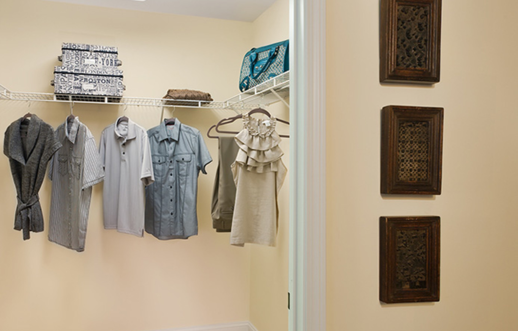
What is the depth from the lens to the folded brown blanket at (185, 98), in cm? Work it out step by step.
Edge pixels: (162, 97), (213, 99)
True size across the line of sight ≈ 36.4 cm
Apparent size = √((213 - 162)² + (99 - 97)²) = 51 px
Focal length ≈ 460 px
Distance = focal length × true size / apparent size = 460 × 36.4 / 51 = 328.3 cm
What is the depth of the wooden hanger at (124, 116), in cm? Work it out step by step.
Edge pixels: (126, 106), (117, 124)
True size across the line of sight ≈ 14.9 cm
Apparent size = √((126 - 117)² + (124 - 106)²) = 20 px
Distance = focal length × true size / apparent size = 460 × 14.9 / 20 = 342.7 cm
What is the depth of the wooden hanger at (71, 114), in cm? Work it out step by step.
Edge pixels: (72, 101), (69, 122)
True size across the line of sight ≈ 14.1 cm
Apparent size = √((72 - 69)² + (122 - 101)²) = 21 px
Distance = focal length × true size / apparent size = 460 × 14.1 / 21 = 308.9 cm
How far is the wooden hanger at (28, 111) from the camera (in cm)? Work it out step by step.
Edge pixels: (27, 101), (25, 118)
True size across the line of sight ≈ 11.5 cm
Apparent size = √((27 - 25)² + (118 - 101)²) = 17 px
Distance = focal length × true size / apparent size = 460 × 11.5 / 17 = 311.2 cm
